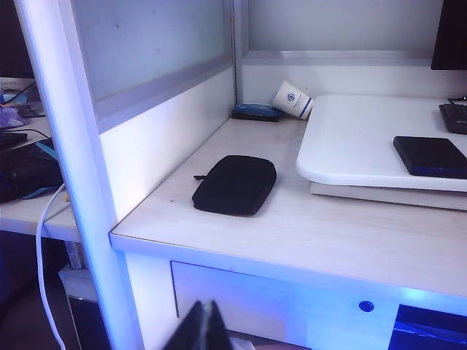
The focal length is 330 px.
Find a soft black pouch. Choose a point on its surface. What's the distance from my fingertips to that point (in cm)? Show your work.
Where the fingertips would meet: pixel (207, 308), depth: about 9.5 cm
Soft black pouch: pixel (236, 187), depth: about 49.2 cm
Forward = object depth - fingertip depth = 49.2 - 9.5 = 39.7 cm
Right of the fingertips: about 0.4 cm
Down from the fingertips: about -2.0 cm
Straight-line distance = sqrt(forward^2 + right^2 + down^2) = sqrt(39.7^2 + 0.4^2 + (-2.0)^2) = 39.8 cm
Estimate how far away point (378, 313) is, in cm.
53.5
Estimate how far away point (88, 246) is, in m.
0.418
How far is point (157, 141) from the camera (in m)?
0.536
